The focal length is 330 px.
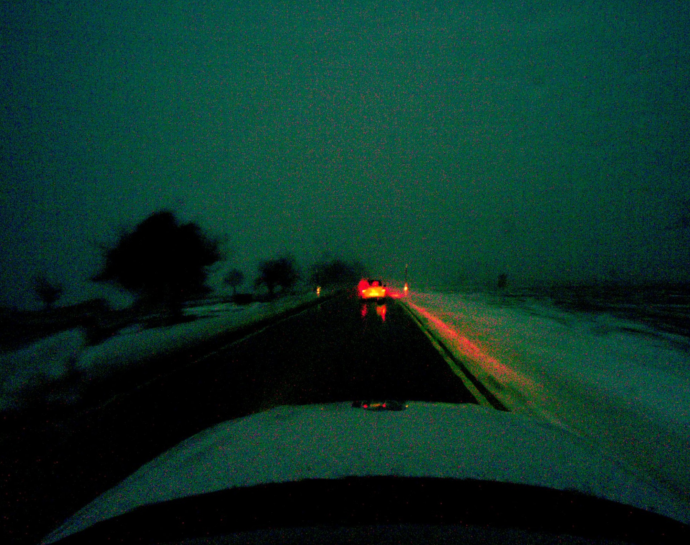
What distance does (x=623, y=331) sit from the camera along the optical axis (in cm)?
809

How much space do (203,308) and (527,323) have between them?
63.8ft

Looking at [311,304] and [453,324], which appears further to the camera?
[311,304]

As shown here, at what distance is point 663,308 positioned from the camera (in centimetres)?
1302

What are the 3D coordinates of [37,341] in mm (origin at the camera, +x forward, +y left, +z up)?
(11217, 9402, -2132)

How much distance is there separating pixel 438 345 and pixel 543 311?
30.1 ft

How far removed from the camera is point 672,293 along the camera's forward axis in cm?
2162

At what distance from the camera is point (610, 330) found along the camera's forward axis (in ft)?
27.3

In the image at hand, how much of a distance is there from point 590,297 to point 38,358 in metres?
26.2

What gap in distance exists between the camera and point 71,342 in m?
10.6

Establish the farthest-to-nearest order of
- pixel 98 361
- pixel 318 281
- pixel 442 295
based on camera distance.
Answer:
pixel 442 295, pixel 318 281, pixel 98 361

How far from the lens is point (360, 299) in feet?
71.4

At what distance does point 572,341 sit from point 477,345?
98.8 inches

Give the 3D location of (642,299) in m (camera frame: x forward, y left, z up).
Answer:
(17.83, -17.29, -1.54)

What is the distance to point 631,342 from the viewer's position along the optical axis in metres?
6.84

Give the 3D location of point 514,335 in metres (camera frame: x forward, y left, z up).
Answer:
(8.09, -4.32, -1.59)

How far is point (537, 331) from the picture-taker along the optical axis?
8.57m

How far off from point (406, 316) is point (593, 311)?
26.2 feet

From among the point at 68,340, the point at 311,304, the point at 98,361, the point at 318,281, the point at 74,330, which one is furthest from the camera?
the point at 318,281

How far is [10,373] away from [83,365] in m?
1.46

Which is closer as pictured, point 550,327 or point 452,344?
point 452,344

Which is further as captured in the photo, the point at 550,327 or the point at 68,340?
the point at 68,340

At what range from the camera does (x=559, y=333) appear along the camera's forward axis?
8333mm
